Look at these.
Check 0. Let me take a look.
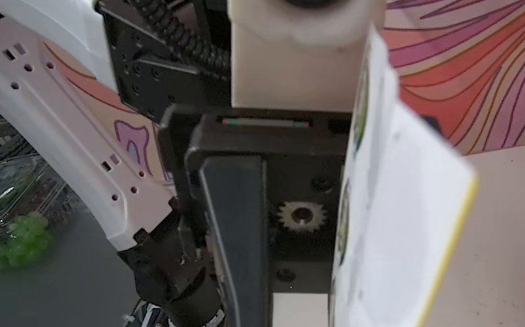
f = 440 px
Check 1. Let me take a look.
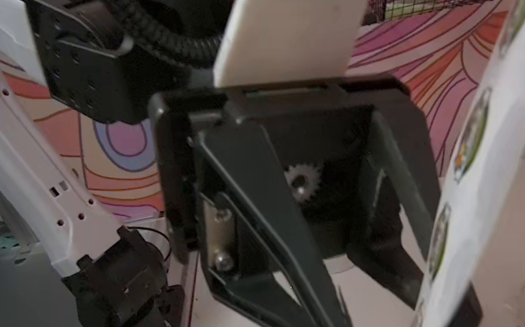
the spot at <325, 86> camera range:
18 cm
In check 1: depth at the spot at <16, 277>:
72 cm
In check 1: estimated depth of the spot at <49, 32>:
28 cm
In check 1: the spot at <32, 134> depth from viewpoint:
43 cm
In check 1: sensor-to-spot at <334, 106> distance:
16 cm
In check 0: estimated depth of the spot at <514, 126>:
68 cm
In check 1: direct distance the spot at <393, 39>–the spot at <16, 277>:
67 cm
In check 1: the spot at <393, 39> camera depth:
70 cm
